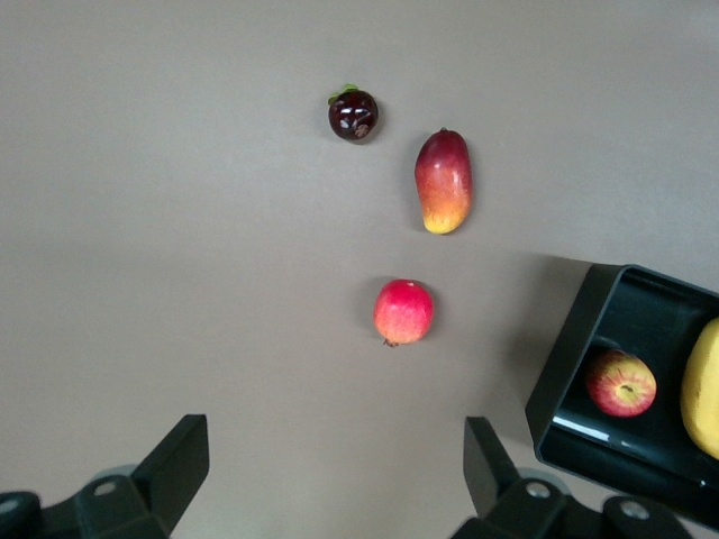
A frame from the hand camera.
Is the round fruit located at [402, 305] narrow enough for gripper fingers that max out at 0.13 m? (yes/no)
yes

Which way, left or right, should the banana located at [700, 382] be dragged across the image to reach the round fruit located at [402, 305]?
left

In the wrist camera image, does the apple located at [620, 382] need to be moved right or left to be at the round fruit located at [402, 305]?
left

